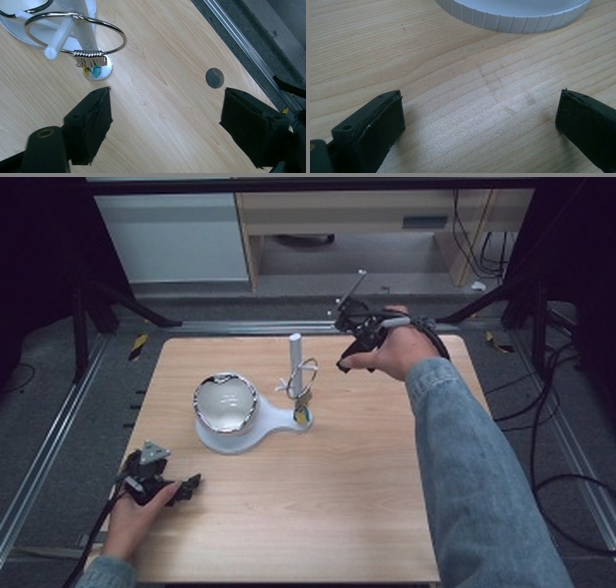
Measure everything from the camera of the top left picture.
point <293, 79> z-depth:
122.5 centimetres
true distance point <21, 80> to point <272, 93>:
142.9 centimetres
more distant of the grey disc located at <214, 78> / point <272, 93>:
point <272, 93>
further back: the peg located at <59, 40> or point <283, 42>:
point <283, 42>
